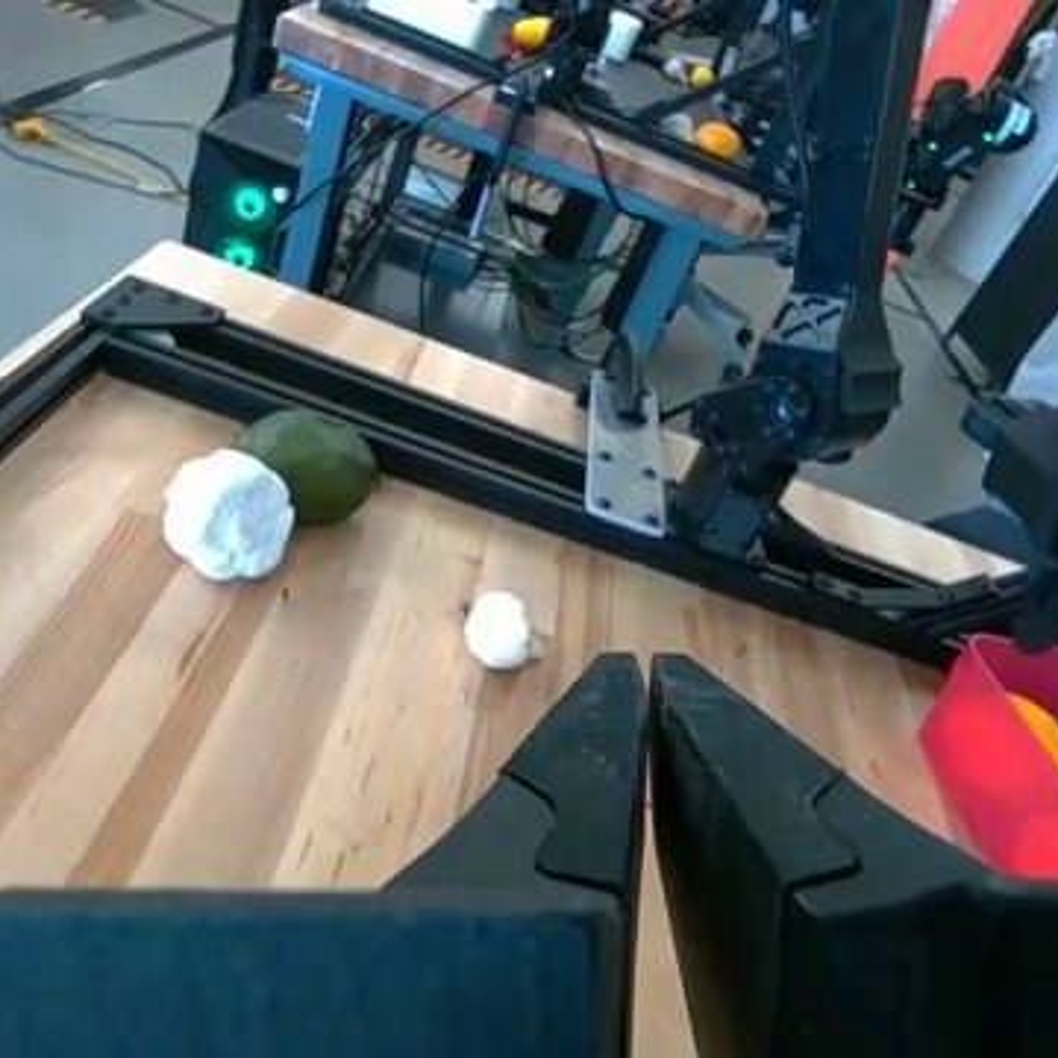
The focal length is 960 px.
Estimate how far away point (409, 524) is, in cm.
51.7
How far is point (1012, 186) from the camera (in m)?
4.24
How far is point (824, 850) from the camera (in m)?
0.06
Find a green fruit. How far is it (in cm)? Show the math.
Position in the image: (301, 442)
Opposite edges: (278, 416), (357, 510)
Size in pixels = √((357 − 278)² + (510 − 416)²) = 123 px
Physical size ≈ 6.0 cm
Depth = focal length × physical size ÷ size in pixels = 960 × 6.0 ÷ 123 = 46.8 cm
